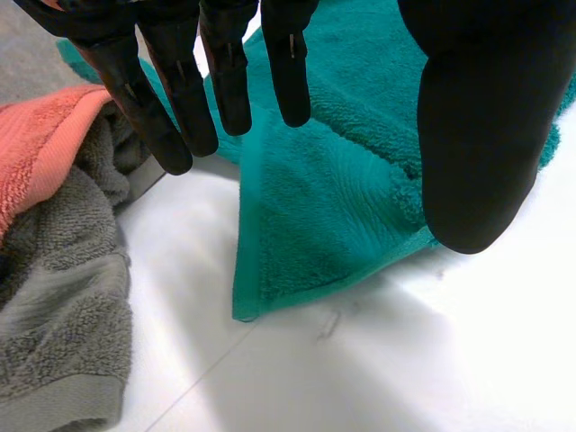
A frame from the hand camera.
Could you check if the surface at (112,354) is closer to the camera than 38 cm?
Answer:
yes
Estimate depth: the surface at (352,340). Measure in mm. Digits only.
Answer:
153
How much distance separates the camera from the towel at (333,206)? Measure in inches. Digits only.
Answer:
8.0
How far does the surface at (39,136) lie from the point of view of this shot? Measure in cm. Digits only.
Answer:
21.1
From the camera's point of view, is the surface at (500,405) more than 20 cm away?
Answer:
no
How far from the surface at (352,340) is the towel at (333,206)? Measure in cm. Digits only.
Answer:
7.9
